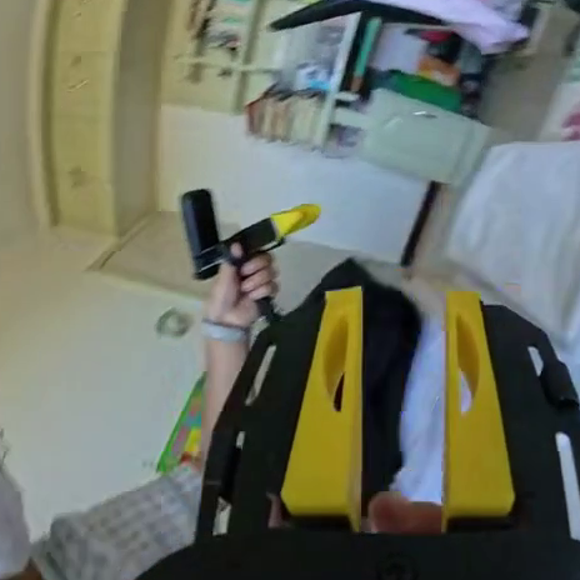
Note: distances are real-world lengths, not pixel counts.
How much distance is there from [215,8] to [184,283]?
1.617 meters

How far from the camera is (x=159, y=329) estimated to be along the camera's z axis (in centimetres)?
181.0

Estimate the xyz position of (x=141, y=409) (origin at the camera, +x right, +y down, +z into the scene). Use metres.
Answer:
(-0.657, 0.487, 1.439)

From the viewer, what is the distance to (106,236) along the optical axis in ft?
7.866

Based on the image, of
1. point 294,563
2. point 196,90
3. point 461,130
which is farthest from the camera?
point 196,90

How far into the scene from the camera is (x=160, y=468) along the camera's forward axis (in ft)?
4.098

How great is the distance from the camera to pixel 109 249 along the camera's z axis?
229.1 centimetres

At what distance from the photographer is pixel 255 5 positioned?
168.7cm

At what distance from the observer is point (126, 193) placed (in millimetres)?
2329

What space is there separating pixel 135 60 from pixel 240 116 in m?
0.765

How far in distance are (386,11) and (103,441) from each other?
64.94 inches

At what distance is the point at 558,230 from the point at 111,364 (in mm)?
1780

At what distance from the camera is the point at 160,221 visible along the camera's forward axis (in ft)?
8.640

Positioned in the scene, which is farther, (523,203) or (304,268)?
(304,268)

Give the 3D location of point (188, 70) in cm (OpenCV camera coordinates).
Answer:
(-73.8, -136.8, 204.1)

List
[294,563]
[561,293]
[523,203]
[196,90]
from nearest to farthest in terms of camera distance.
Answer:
[294,563], [561,293], [523,203], [196,90]

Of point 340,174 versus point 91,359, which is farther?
point 340,174

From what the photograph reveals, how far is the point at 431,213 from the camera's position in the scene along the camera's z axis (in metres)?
2.232

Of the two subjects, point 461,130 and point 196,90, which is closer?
point 461,130

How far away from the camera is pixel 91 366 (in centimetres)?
156.6

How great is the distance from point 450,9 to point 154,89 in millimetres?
2197

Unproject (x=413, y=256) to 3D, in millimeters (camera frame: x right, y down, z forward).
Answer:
(915, -258, 2526)

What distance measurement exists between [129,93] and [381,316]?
7.758ft
